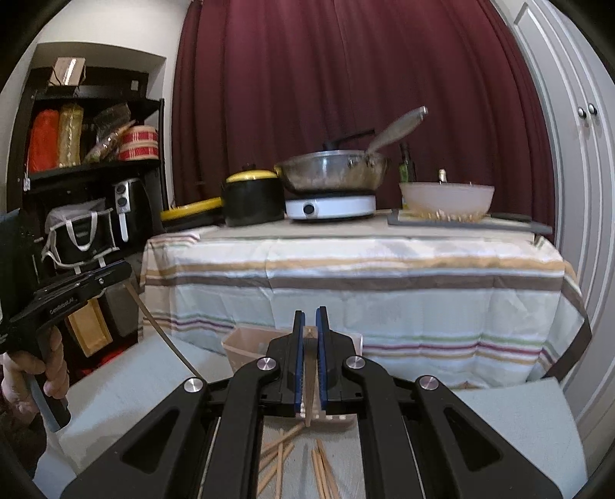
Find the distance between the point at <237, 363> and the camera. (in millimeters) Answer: 293 mm.
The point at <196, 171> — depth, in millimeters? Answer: 1089 mm.
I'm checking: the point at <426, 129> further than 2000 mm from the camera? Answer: No.
